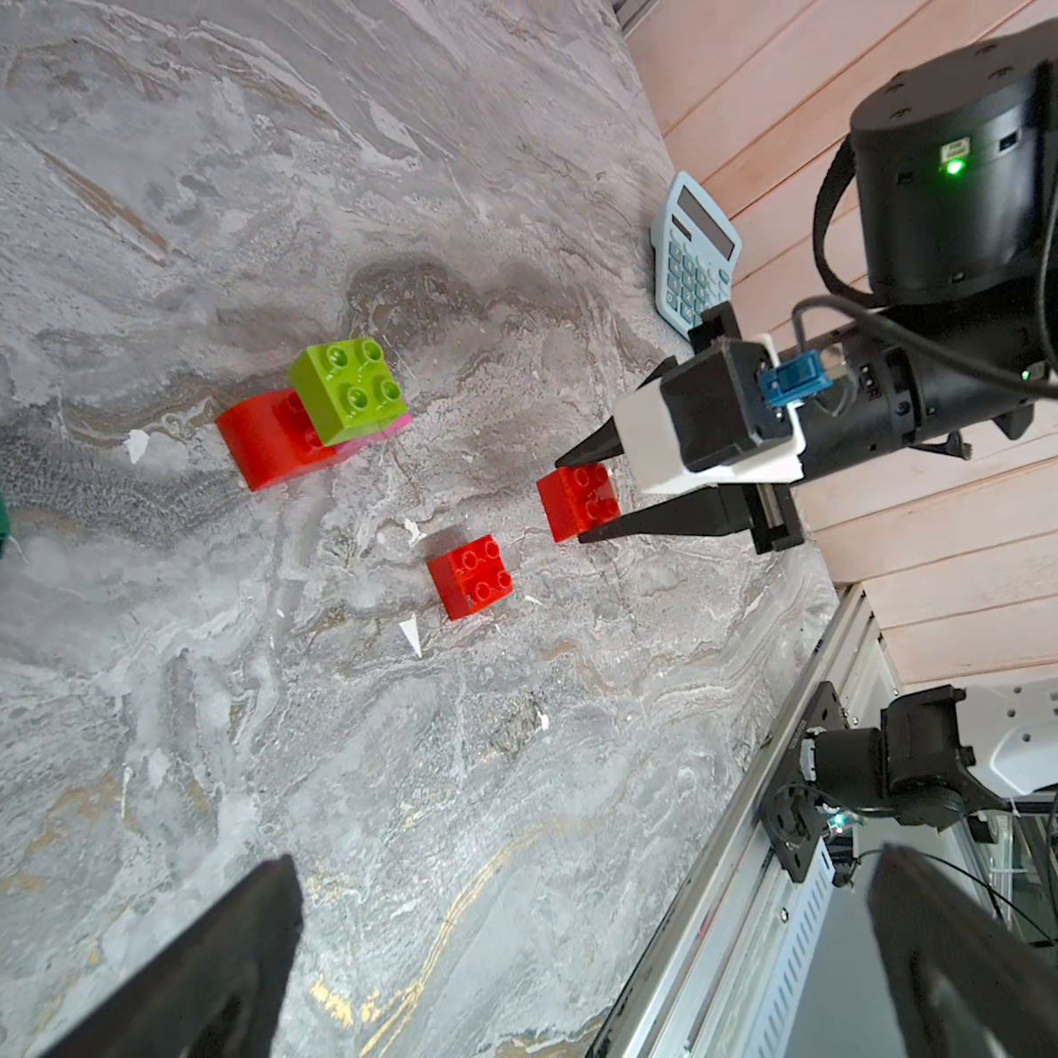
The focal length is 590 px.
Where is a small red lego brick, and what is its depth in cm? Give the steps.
Position in the image: (470, 575)
Edge pixels: (439, 593), (502, 564)
Apparent span = √((502 − 439)² + (593 − 564)²) = 69 px
True span ≈ 3.4 cm
Depth = focal length × true span ÷ apparent span = 590 × 3.4 ÷ 69 = 29.1 cm
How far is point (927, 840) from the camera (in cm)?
69.1
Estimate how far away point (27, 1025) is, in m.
0.167
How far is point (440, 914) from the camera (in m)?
0.262
